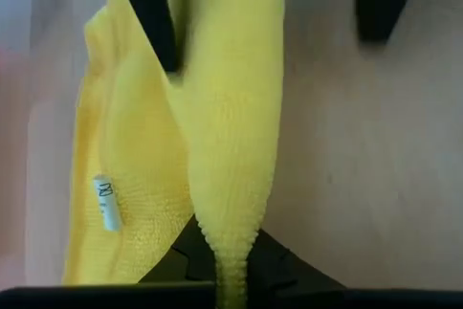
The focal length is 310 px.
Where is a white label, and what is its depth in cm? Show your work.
Position in the image: (106, 203)
Endpoints: (100, 175), (114, 231)
Size in the image = sqrt((114 - 100)^2 + (231 - 175)^2) = 58 px
Real size: about 2.5 cm
Depth = focal length * real size / size in the image = 310 * 2.5 / 58 = 13.4 cm
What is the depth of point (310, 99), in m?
0.119
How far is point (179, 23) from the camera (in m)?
0.111
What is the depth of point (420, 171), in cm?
9.7
